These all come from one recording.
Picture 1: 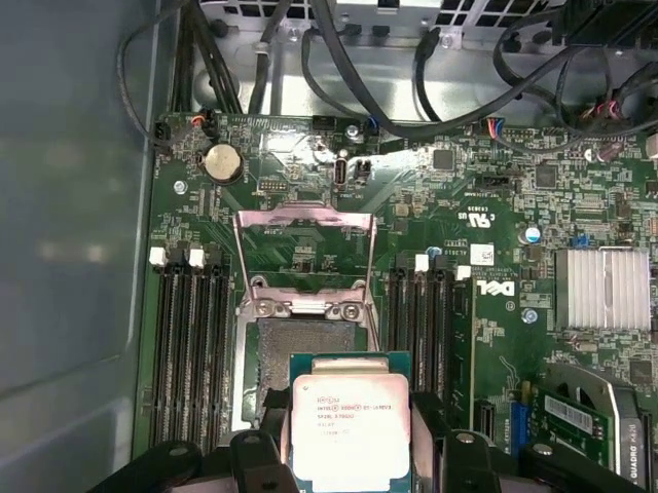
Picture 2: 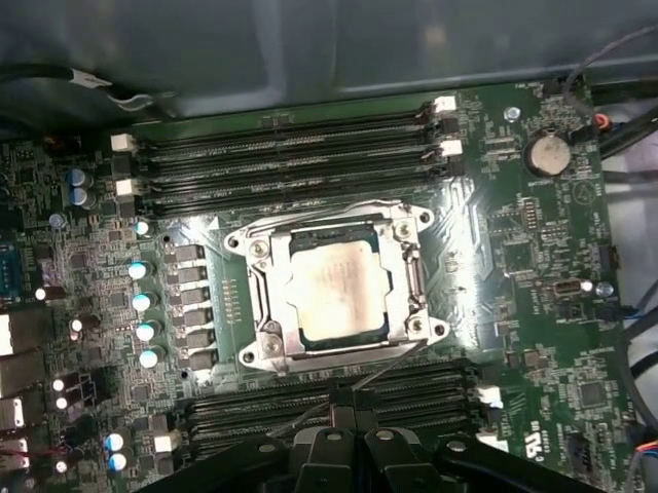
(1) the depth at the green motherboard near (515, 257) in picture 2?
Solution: 206 millimeters
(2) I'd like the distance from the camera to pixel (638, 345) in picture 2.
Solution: 220 millimeters
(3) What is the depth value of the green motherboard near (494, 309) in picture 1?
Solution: 223 millimeters
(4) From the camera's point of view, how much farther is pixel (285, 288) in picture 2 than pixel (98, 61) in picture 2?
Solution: 45 millimeters
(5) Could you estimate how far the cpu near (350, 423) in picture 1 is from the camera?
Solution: 140 millimeters
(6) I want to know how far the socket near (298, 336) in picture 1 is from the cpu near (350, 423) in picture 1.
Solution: 83 millimeters
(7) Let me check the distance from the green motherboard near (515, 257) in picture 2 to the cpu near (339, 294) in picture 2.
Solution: 92 millimeters
